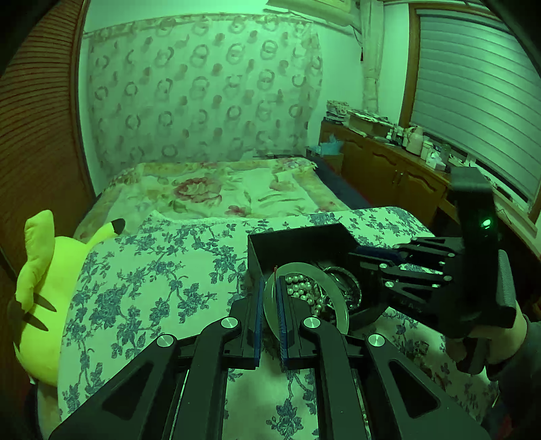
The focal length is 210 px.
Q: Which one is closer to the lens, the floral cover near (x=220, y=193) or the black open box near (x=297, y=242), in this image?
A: The black open box
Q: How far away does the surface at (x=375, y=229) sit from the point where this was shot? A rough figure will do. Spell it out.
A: Three hundred sixty-six millimetres
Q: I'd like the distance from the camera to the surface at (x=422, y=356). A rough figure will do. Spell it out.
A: One hundred sixty-seven millimetres
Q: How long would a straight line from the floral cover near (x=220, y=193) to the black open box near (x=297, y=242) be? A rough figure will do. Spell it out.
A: Eight hundred fourteen millimetres
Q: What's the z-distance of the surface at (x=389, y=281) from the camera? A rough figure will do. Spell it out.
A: One hundred forty-seven millimetres
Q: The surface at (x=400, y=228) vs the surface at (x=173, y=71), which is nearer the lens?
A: The surface at (x=400, y=228)
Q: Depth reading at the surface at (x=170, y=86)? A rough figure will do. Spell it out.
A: One thousand three hundred fifty-eight millimetres
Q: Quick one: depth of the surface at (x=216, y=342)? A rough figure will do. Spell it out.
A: Sixty-four millimetres
